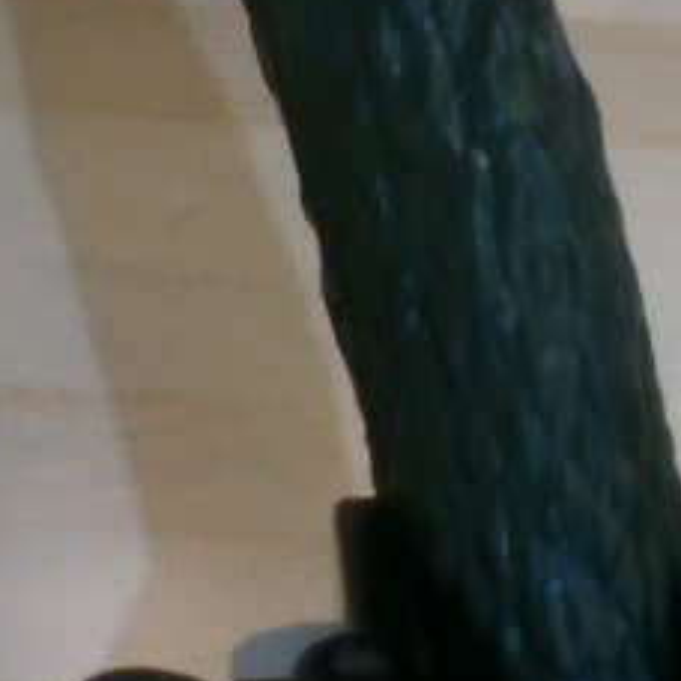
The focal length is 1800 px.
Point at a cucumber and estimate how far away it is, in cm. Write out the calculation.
Position in the image: (461, 174)
Opposite edges: (320, 263), (612, 185)
Size in the image = sqrt((612 - 320)^2 + (263 - 185)^2) = 302 px
Actual size: about 2.8 cm
Distance from the camera = focal length * actual size / size in the image = 1800 * 2.8 / 302 = 16.7 cm
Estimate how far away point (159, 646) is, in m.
0.284
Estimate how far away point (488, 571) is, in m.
0.157
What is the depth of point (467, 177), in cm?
15.9
